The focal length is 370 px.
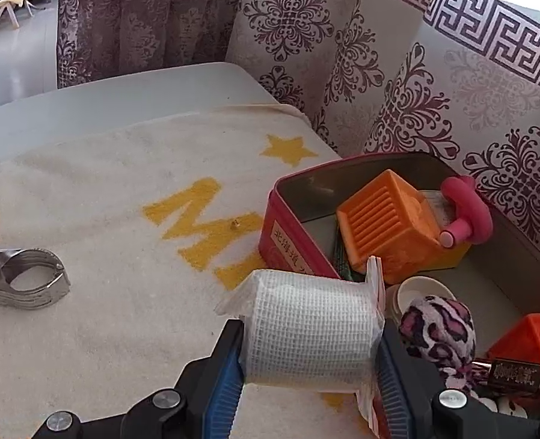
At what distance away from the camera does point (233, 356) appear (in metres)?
0.095

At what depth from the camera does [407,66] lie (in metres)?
0.292

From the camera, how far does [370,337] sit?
0.100 metres

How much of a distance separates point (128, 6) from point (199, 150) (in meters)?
0.276

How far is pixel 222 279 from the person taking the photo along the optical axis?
25.5 centimetres

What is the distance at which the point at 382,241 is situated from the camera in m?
0.231

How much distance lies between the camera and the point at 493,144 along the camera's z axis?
283 millimetres

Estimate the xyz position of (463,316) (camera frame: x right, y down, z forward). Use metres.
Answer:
(0.106, 0.053, 0.179)

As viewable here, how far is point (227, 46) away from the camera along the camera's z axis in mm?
595

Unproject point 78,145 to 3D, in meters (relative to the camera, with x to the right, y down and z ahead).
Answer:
(-0.197, -0.075, 0.337)

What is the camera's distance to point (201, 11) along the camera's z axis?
499 millimetres

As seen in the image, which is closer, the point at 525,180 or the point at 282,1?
the point at 525,180

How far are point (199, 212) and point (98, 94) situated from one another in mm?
261

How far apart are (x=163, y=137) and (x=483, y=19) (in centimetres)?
31.1

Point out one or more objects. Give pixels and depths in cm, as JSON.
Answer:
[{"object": "towel", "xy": [95, 351], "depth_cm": 20.1}]

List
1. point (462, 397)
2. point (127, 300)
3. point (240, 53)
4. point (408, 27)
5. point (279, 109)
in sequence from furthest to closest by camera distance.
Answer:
point (240, 53)
point (279, 109)
point (408, 27)
point (127, 300)
point (462, 397)

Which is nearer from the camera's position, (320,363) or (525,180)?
(320,363)

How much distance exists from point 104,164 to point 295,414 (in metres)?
0.269
